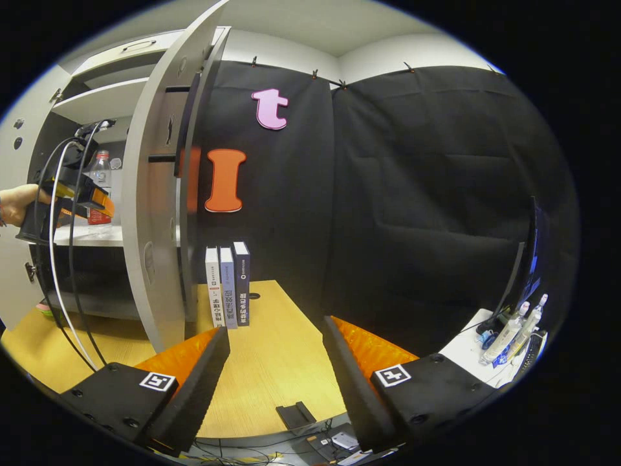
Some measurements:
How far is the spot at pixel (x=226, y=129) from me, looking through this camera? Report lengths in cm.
approximately 77.3 cm
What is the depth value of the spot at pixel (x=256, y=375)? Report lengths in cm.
approximately 38.8 cm
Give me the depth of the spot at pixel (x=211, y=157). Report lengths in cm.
approximately 75.2 cm
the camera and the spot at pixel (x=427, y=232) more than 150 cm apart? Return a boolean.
false
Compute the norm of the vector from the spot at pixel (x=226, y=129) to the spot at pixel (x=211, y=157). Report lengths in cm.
approximately 17.7 cm
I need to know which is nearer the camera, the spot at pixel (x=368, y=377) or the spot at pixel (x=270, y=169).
the spot at pixel (x=368, y=377)
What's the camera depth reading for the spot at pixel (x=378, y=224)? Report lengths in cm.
approximately 99.3 cm
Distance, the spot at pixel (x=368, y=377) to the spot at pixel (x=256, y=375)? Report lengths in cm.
approximately 48.2 cm
